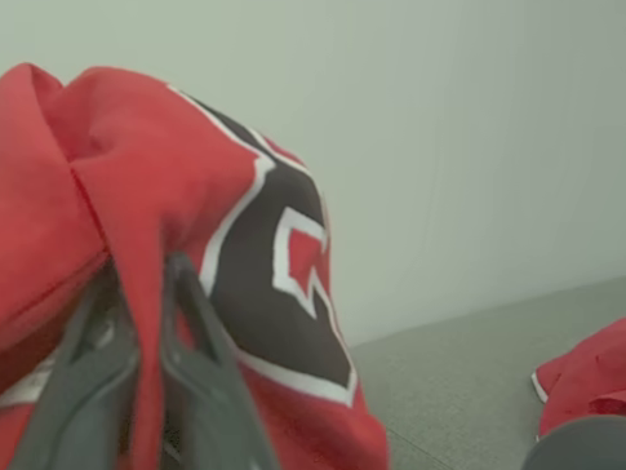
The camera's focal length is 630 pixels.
The point at x=310, y=84 vs the point at x=309, y=248, which is nearer the lens?
(A) the point at x=310, y=84 (B) the point at x=309, y=248
Answer:
B
How far is it from the point at x=555, y=231 over to the point at x=347, y=230?
(A) 0.21 meters (B) 0.42 meters
Answer:
B
Between the point at x=555, y=231 and the point at x=347, y=230, what's closest to the camera?
(A) the point at x=555, y=231 (B) the point at x=347, y=230
Answer:
B
Depth reading at the point at x=371, y=367?
(A) 0.72 meters (B) 1.34 meters
Answer:
A
From the camera, how far is the point at x=360, y=253?
(A) 0.82 meters (B) 0.50 meters
Answer:
A
Is the point at x=124, y=159 less than 0.04 meters away from where the picture was taken?
(A) Yes (B) No
Answer:
B
